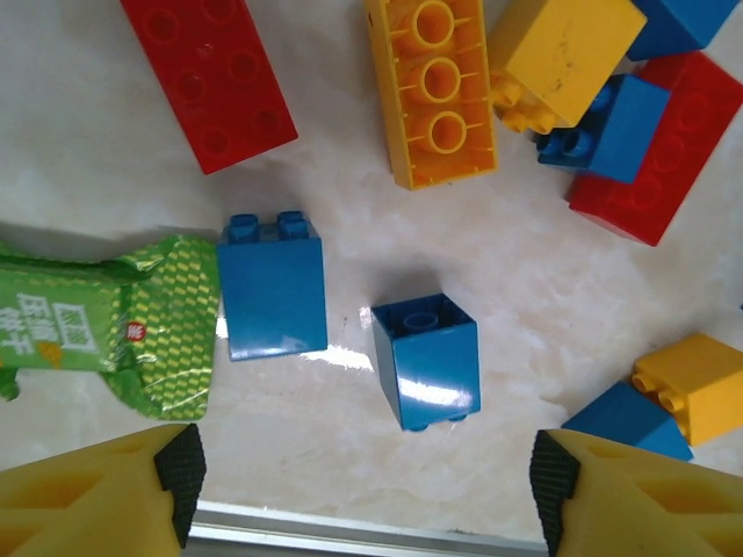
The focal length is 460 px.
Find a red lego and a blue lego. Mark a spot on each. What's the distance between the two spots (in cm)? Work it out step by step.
Red lego: at (202, 46), depth ≈ 12.7 cm
Blue lego: at (272, 277), depth ≈ 14.0 cm
Gap in the image plane ≈ 6.7 cm
Depth gap = 14.0 - 12.7 = 1.3 cm
Straight-line distance = √(gap in the image plane² + depth gap²) = √(6.7² + 1.3²) = 6.8 cm
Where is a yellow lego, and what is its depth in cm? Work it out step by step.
Pixel: (430, 52)
Opposite edges: (381, 96), (488, 82)
Size in pixels = √((488 - 381)² + (96 - 82)²) = 108 px
Physical size ≈ 3.4 cm
Distance = focal length · physical size / size in pixels = 460 · 3.4 / 108 = 14.5 cm
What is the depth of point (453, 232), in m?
0.183
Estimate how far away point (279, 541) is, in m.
0.214
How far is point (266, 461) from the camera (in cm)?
19.8
